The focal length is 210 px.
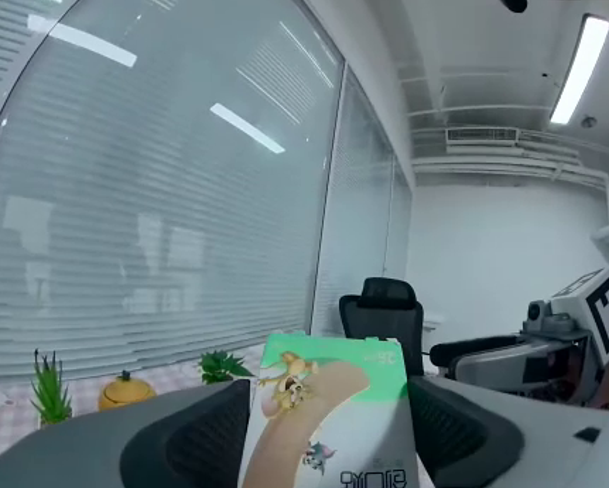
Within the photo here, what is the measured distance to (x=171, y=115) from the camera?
1.501ft

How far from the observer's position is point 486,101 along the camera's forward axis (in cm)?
181.9

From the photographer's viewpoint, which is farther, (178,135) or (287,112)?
(287,112)

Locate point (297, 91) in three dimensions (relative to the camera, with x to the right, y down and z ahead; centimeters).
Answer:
(-4.1, -63.8, 81.3)

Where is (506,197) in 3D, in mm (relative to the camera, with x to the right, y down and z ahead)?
(2694, -740, 2165)

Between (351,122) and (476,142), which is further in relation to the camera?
(476,142)

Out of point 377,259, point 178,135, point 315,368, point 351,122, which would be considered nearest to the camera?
point 315,368

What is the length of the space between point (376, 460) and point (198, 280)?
57.7 centimetres

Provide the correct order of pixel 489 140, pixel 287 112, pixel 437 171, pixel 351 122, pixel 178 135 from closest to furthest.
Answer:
pixel 178 135 < pixel 287 112 < pixel 351 122 < pixel 489 140 < pixel 437 171

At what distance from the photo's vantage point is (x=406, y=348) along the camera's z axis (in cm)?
96.8

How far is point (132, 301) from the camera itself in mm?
401

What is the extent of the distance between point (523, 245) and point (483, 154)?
1.264 m

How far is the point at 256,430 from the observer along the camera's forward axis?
0.215ft

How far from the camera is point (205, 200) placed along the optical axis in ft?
1.815

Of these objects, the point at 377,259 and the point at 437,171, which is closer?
the point at 377,259

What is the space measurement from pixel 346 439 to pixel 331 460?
0.010 metres

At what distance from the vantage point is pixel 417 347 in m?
0.972

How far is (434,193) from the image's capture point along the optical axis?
2.723 meters

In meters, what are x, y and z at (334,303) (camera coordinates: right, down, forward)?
(0.161, 0.326, 1.125)

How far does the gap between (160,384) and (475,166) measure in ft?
10.843

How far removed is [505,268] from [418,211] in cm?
138.9

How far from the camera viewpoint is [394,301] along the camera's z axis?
1075mm

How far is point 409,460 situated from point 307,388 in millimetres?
50
